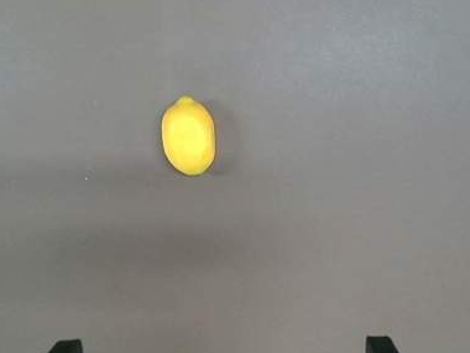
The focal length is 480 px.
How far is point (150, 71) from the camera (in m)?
0.581
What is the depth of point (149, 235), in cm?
61.3
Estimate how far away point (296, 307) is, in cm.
62.2
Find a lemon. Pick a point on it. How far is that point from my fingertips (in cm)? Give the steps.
Where the fingertips would meet: pixel (225, 346), depth ≈ 16.4 cm
Lemon: pixel (188, 126), depth ≈ 53.3 cm
Ahead = object depth - fingertip depth = 53.3 - 16.4 = 36.9 cm
Right of the fingertips ≈ -6.5 cm
Down from the fingertips ≈ -10.9 cm
Straight-line distance = sqrt(ahead^2 + right^2 + down^2) = sqrt(36.9^2 + (-6.5)^2 + (-10.9)^2) = 39.0 cm
